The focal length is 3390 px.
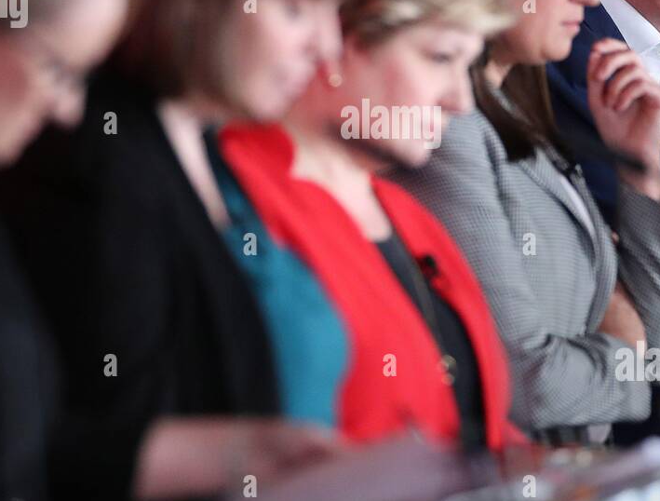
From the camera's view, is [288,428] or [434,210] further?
[434,210]

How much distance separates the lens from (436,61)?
15.1 ft

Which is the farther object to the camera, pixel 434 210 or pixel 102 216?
pixel 434 210

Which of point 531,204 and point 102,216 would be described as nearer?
point 102,216

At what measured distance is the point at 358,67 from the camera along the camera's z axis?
180 inches

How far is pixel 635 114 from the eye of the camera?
5453mm

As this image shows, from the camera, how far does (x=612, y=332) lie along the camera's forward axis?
17.6 feet

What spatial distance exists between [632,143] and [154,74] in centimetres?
153

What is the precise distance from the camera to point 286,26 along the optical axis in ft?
13.9

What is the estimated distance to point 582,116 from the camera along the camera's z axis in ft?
17.8

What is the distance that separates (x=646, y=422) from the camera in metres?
5.41

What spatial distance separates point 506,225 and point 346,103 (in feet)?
1.76

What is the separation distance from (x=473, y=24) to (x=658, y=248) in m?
0.88

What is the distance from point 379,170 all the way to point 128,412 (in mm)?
820

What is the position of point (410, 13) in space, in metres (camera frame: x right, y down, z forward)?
(0.11, -0.32, 4.56)

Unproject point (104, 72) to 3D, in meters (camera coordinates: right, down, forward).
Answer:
(-0.27, -0.21, 4.05)

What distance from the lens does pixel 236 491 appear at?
4.05 meters

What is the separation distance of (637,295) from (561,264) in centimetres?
26

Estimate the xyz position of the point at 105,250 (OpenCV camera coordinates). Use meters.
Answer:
(-0.26, 0.00, 3.93)

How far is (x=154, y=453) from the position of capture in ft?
13.1

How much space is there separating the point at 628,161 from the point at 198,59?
57.5 inches
